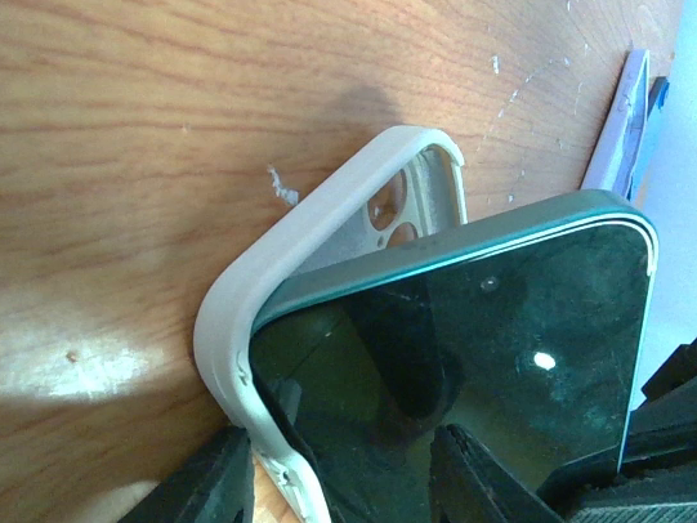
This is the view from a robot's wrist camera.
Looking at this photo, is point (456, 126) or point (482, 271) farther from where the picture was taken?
point (456, 126)
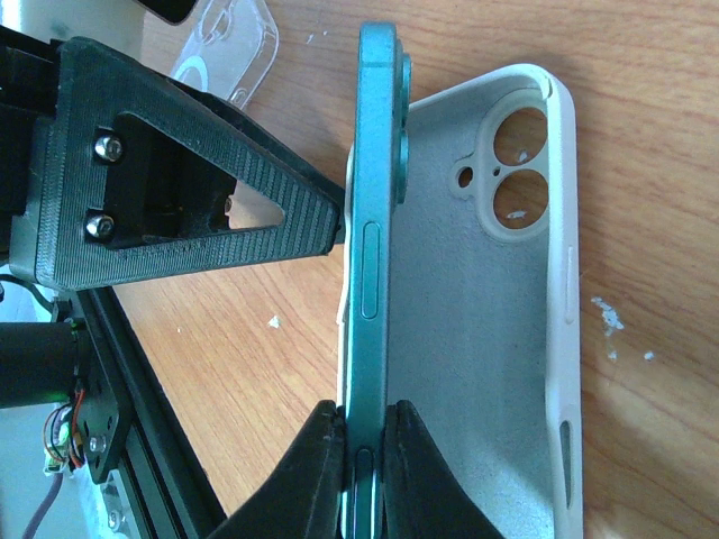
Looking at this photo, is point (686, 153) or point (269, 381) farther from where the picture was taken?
point (269, 381)
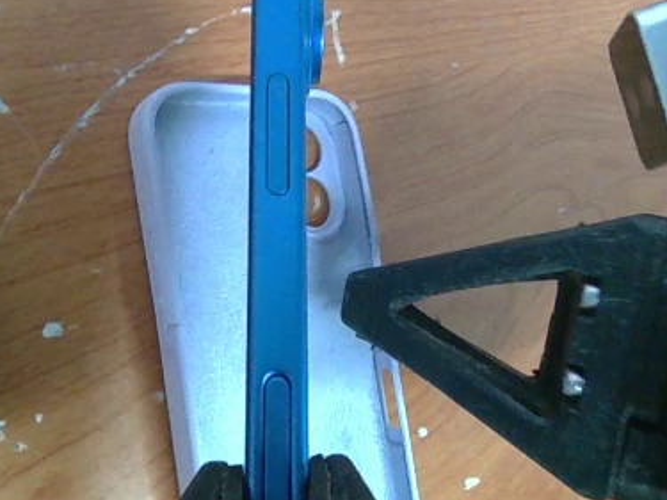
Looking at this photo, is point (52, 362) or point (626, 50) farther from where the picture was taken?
point (626, 50)
